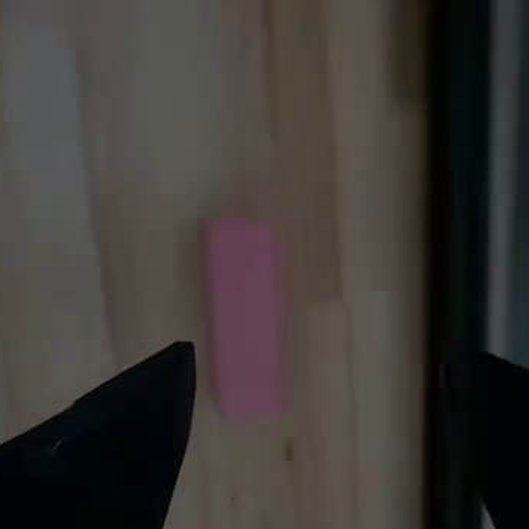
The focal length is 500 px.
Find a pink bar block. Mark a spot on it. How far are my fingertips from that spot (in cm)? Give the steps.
Where the fingertips would meet: at (323, 360), depth: about 10.9 cm
Pink bar block: at (243, 313), depth: about 17.3 cm
Forward = object depth - fingertip depth = 17.3 - 10.9 = 6.4 cm
Right of the fingertips: about -2.2 cm
Down from the fingertips: about -0.6 cm
Distance = sqrt(forward^2 + right^2 + down^2) = sqrt(6.4^2 + (-2.2)^2 + (-0.6)^2) = 6.8 cm
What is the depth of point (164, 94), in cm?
16.5
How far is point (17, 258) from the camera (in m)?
0.163
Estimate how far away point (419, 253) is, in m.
0.199
